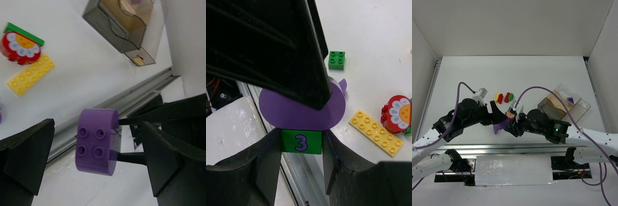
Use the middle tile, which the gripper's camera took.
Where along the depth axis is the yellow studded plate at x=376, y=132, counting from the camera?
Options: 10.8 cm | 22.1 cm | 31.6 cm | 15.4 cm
31.6 cm
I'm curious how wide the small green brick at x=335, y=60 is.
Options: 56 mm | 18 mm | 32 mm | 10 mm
32 mm
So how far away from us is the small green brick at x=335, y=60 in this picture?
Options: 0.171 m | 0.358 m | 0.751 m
0.358 m
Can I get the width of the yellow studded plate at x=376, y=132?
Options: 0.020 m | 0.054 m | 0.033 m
0.033 m
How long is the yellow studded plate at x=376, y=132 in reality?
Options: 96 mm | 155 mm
96 mm
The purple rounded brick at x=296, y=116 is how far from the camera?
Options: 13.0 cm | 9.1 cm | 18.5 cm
13.0 cm
